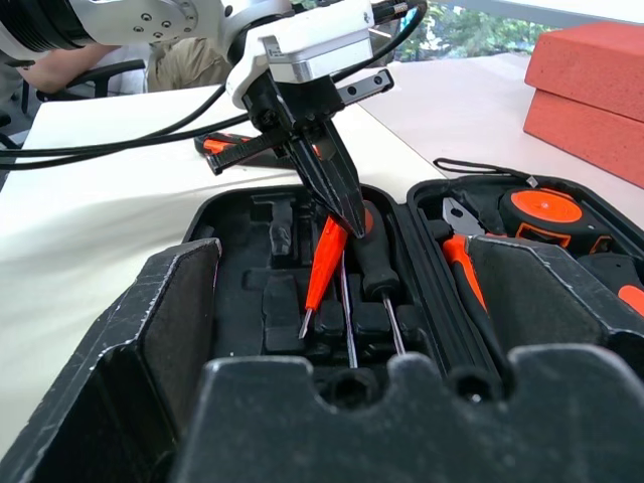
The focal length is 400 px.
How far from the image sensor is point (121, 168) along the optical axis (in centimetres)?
38.3

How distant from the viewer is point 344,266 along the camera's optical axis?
9.65 inches

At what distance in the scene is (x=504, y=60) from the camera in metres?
0.703

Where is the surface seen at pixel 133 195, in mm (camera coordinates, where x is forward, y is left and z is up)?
(346, 158, 38)

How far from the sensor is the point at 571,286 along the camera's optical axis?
66mm

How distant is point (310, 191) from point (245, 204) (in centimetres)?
7.3

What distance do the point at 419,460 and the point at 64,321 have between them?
253 millimetres

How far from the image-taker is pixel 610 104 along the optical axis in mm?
348

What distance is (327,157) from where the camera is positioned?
9.02 inches

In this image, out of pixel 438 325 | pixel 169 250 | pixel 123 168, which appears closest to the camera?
pixel 169 250

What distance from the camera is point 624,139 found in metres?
0.346

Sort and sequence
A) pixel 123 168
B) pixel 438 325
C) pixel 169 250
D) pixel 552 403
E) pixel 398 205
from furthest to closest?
pixel 123 168 > pixel 398 205 > pixel 438 325 > pixel 169 250 > pixel 552 403

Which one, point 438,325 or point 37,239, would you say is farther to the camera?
point 37,239

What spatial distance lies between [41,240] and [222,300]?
0.544 ft

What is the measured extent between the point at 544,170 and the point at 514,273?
1.220 ft

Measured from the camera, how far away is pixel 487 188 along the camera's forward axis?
0.994 feet

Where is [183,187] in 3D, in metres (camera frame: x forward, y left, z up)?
(0.355, 0.118, 0.046)

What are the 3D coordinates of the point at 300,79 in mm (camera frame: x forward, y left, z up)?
(172, 7, 69)

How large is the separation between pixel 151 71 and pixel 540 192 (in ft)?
3.649

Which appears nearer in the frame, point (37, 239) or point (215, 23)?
point (215, 23)

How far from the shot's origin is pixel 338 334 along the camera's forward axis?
0.205 m

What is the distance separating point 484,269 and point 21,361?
0.788 feet

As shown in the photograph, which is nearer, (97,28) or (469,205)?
(97,28)
